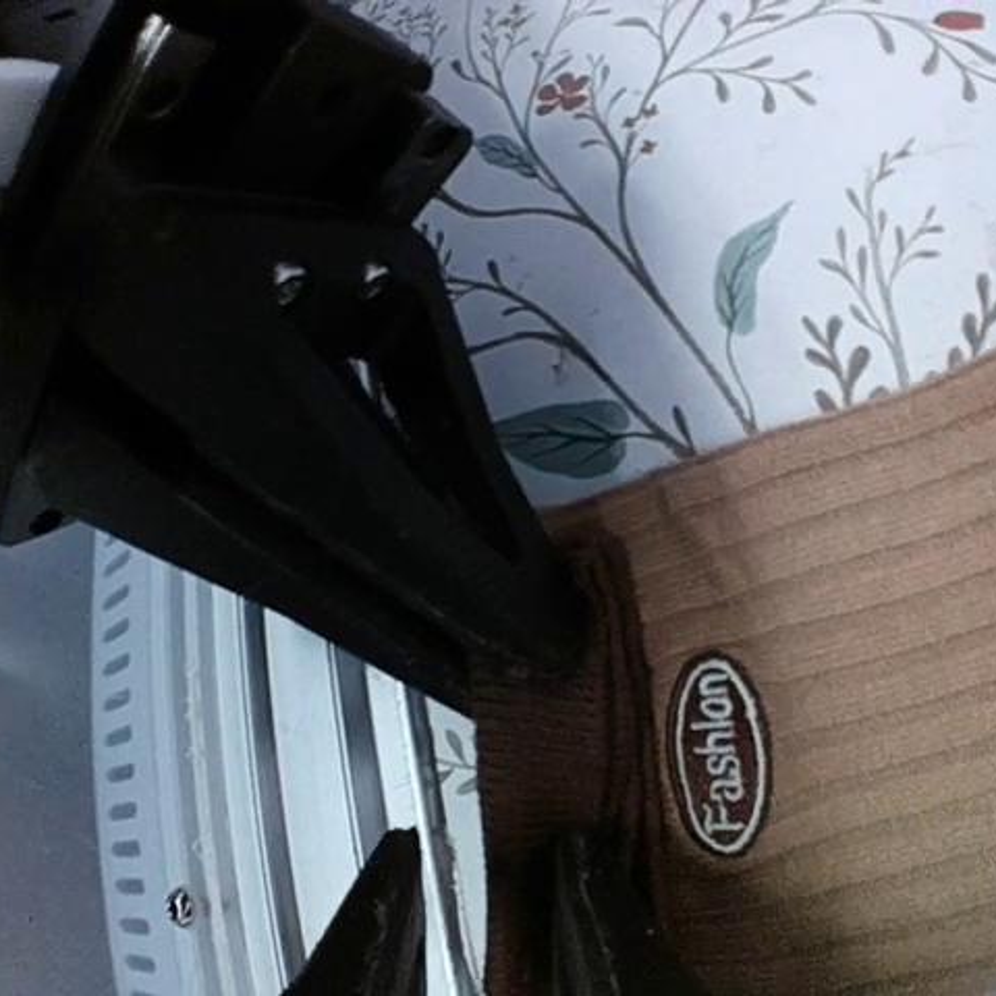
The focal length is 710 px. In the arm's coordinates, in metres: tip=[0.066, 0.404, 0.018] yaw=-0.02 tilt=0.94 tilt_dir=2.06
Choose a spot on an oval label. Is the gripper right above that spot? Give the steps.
Oval label: at (718, 737)
Spot straight below the gripper: (490, 855)
Offset right in the picture ~ 0.032 m
Offset up in the picture ~ 0.016 m
Picture right, in the arm's axes = (cos(yaw), sin(yaw)) = (cos(-0.02), sin(-0.02)) = (1.000, -0.020)
Picture up, in the arm's axes = (-sin(yaw), cos(yaw)) = (0.020, 1.000)
Move = offset right * picture right + offset up * picture up = 0.032 * (1.000, -0.020) + 0.016 * (0.020, 1.000) = (0.032, 0.015) m
Goal = tip + move = (0.066, 0.404) + (0.032, 0.015) = (0.098, 0.419) m
Length of the move = sqrt(0.032**2 + 0.015**2) = 0.035 m
Lined up (within 0.02 m)? 0.035 >= 0.02, so no
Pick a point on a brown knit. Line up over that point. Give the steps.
Brown knit: at (914, 565)
Spot straight below the gripper: (490, 855)
Offset right in the picture ~ 0.061 m
Offset up in the picture ~ 0.035 m
Picture right, in the arm's axes = (cos(yaw), sin(yaw)) = (cos(-0.02), sin(-0.02)) = (1.000, -0.020)
Picture up, in the arm's axes = (-sin(yaw), cos(yaw)) = (0.020, 1.000)
Move = offset right * picture right + offset up * picture up = 0.061 * (1.000, -0.020) + 0.035 * (0.020, 1.000) = (0.062, 0.034) m
Goal = tip + move = (0.066, 0.404) + (0.062, 0.034) = (0.128, 0.438) m
Length of the move = sqrt(0.062**2 + 0.034**2) = 0.071 m
Lined up before moving (within 0.02 m)? 0.071 >= 0.02, so no
